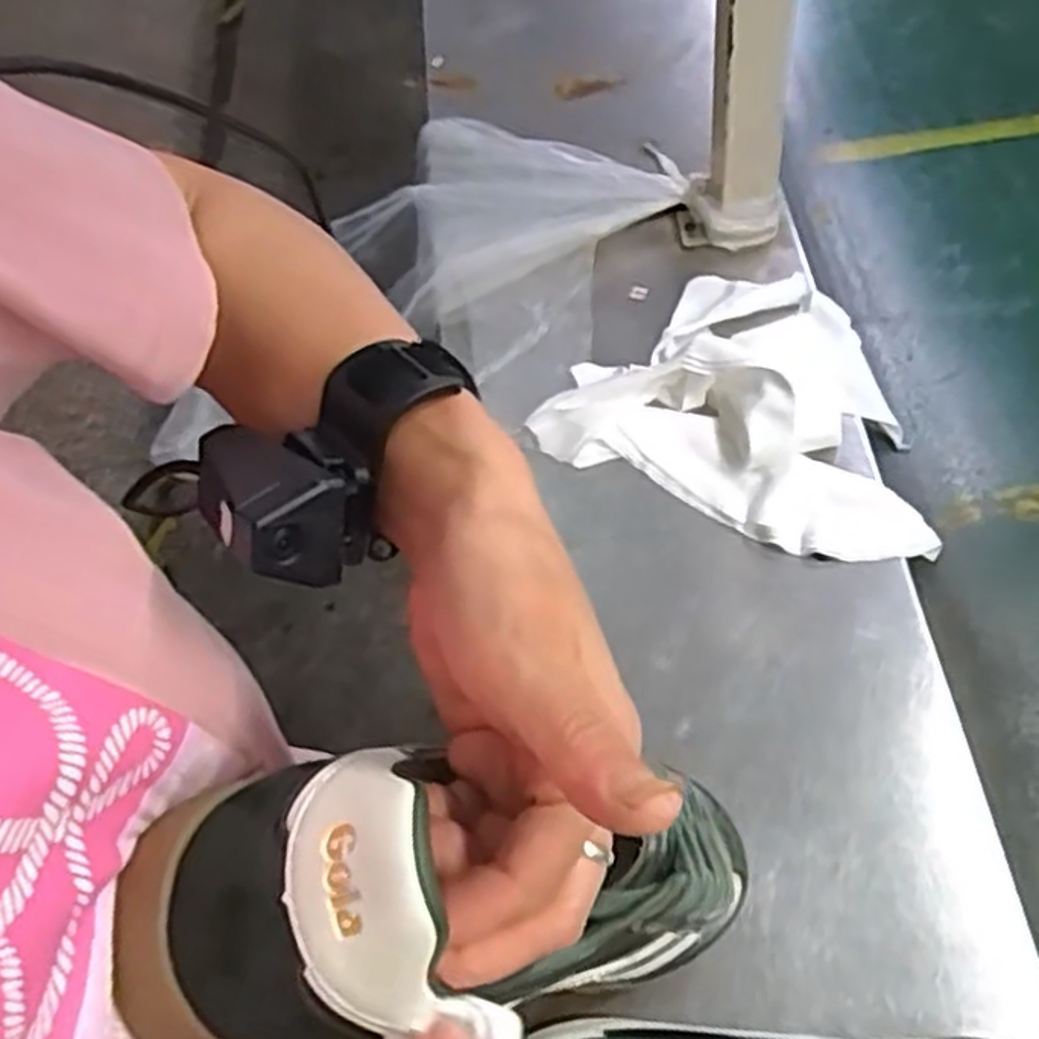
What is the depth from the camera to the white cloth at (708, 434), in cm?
63.8
